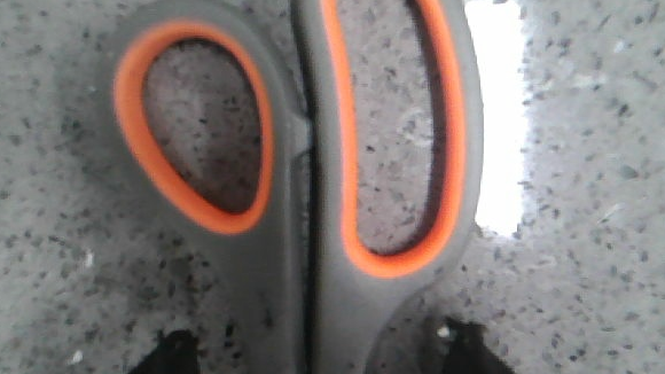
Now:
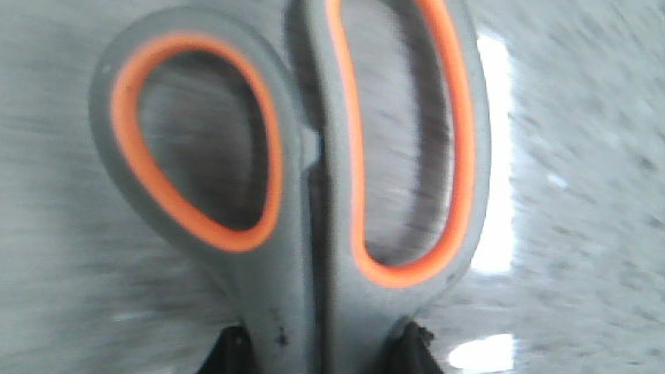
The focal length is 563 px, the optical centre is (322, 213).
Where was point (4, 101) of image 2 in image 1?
out of view
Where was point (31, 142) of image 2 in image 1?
out of view
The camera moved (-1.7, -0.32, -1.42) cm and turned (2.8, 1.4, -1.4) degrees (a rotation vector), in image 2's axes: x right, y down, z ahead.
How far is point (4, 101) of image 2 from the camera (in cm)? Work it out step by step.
In image 1: out of view, so can't triangulate
Estimated depth ~ 13.9 cm
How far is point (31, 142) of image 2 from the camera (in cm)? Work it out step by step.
In image 1: out of view, so can't triangulate
Estimated depth ~ 14.0 cm
